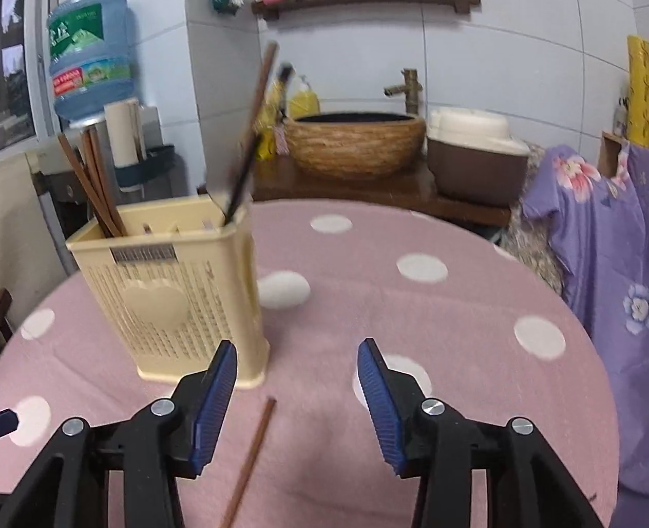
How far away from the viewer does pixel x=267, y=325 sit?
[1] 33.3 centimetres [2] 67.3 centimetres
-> 1
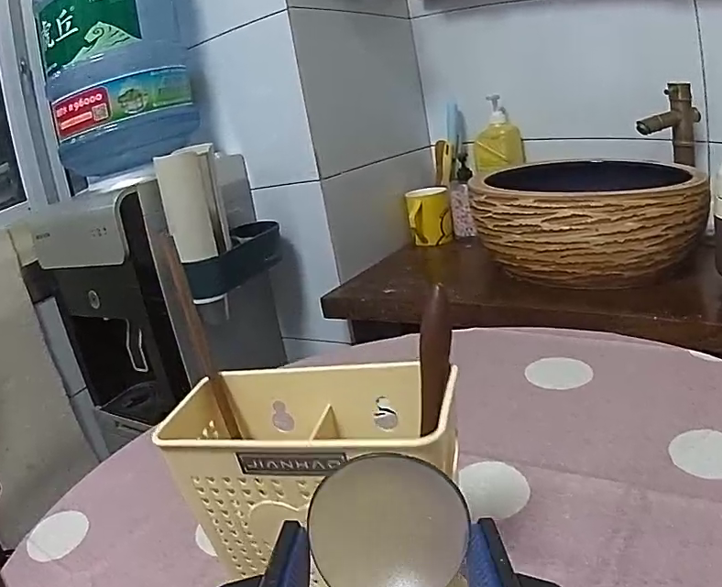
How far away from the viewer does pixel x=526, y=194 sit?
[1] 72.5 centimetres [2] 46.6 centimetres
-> 1
